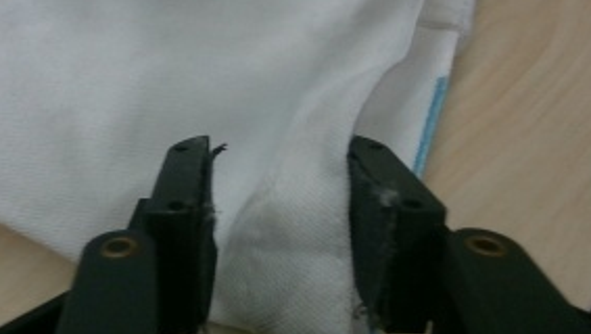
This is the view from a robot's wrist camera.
[INFO] distance the surface at (86, 21) to the surface at (155, 72): 3.7 centimetres.
[INFO] the surface at (397, 193) z distance from camera: 7.8 centimetres.
[INFO] the surface at (533, 230) depth (from camera): 13.2 centimetres.
[INFO] depth reading for the surface at (155, 72): 14.9 centimetres.
[INFO] range offset the surface at (65, 230) behind the surface at (374, 211): 3.5 centimetres.
[INFO] the surface at (241, 291) camera range: 9.2 centimetres.
[INFO] measured distance the surface at (533, 230) to the surface at (397, 193): 7.3 centimetres.
